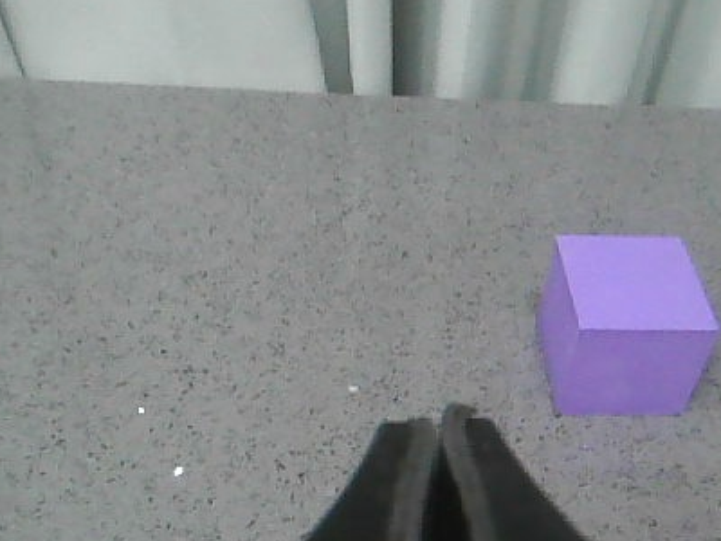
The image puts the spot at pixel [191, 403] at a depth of 41.1 cm.
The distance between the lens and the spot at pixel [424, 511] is 9.6 cm.
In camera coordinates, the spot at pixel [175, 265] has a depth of 47.7 cm.
